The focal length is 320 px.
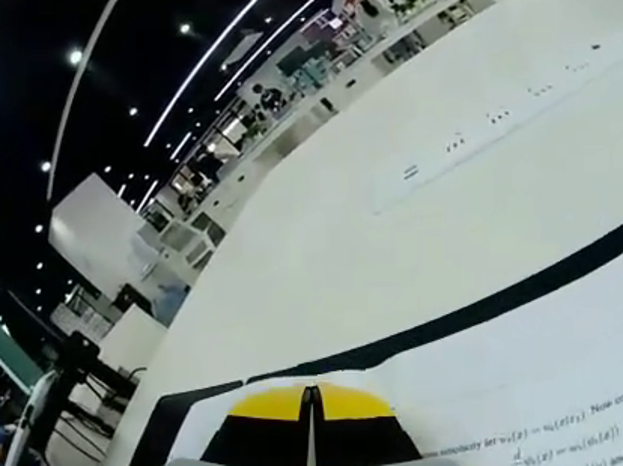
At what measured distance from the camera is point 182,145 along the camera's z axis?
5.164 metres

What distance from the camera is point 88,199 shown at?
380.5 cm

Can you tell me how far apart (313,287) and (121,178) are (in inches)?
224.39

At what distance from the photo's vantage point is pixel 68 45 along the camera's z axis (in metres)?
1.853

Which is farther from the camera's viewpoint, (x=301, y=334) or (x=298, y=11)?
(x=298, y=11)

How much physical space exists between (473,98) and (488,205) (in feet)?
0.540

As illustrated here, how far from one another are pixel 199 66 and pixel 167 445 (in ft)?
17.746

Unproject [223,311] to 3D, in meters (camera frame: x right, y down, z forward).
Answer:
(-0.100, 0.090, 0.345)

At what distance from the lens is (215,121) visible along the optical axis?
523.9 centimetres

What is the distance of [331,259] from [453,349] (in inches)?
5.87

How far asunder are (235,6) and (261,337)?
5.103m

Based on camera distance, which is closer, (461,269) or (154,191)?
(461,269)

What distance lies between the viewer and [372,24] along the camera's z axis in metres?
3.433

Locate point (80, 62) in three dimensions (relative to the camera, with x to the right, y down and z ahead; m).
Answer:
(-2.070, -1.589, 2.003)

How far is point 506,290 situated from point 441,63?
1.521 ft

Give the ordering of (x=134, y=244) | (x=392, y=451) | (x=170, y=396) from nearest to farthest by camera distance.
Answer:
(x=392, y=451)
(x=170, y=396)
(x=134, y=244)

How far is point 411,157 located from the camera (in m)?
0.267

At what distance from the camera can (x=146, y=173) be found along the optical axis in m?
4.969

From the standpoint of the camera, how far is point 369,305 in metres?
0.168

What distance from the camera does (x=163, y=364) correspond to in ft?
1.266

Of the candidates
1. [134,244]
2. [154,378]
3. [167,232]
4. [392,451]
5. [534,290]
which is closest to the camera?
[392,451]

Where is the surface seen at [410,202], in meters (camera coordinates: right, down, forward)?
(0.069, -0.022, 0.216)
